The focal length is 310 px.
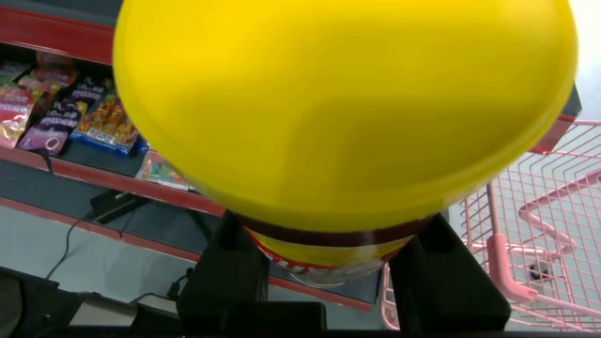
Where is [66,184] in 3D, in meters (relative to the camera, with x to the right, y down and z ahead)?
(-0.830, 0.054, 1.108)

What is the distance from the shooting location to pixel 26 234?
1.139 metres

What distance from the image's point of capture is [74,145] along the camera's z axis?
2.427 ft

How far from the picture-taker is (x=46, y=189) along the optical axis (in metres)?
1.097

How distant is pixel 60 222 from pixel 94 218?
6.25 inches

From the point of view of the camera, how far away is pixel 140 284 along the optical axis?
1.070 m

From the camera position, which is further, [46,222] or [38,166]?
[46,222]

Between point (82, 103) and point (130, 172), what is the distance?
254mm

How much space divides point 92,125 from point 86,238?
600 millimetres

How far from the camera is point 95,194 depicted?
1.087 m

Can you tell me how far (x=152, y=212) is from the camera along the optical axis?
42.52 inches

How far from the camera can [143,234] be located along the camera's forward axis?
1.049 meters

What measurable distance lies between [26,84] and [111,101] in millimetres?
249

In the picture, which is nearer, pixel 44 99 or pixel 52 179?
pixel 44 99

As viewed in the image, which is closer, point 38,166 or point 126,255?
point 38,166

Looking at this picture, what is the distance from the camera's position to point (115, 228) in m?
1.058

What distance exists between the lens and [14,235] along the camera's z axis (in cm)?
113.8

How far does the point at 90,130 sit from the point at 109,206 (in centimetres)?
42.1

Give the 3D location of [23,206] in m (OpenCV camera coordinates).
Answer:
(-0.968, 0.129, 1.092)

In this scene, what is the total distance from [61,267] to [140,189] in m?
0.677

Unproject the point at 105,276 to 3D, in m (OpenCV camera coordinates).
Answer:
(-0.672, 0.376, 1.081)
